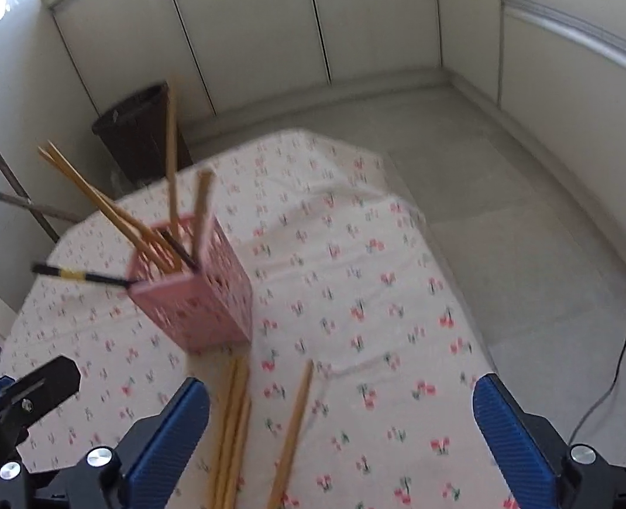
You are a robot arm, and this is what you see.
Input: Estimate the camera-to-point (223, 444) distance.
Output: 24.2 cm
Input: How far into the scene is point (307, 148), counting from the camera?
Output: 48.9 cm
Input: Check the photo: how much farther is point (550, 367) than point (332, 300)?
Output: 13.6 cm
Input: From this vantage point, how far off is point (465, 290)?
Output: 59.0 cm
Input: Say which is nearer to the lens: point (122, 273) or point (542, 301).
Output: Point (122, 273)
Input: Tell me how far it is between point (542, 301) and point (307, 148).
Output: 46.7 cm
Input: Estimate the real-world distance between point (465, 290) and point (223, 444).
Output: 49.1 cm
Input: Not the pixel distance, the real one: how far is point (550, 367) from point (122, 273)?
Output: 63.0 cm
